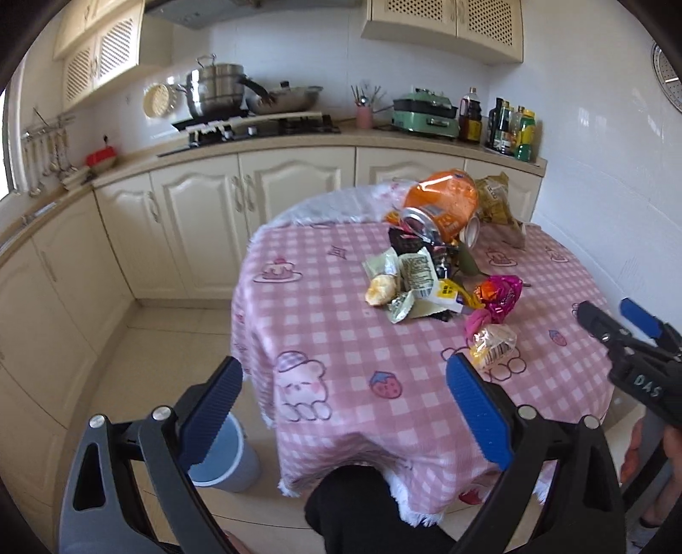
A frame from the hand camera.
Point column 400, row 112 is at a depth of 92.0 centimetres.
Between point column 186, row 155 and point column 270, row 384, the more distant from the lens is point column 186, row 155.
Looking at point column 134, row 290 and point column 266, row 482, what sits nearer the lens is point column 266, row 482.
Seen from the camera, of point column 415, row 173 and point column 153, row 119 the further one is point column 153, row 119.
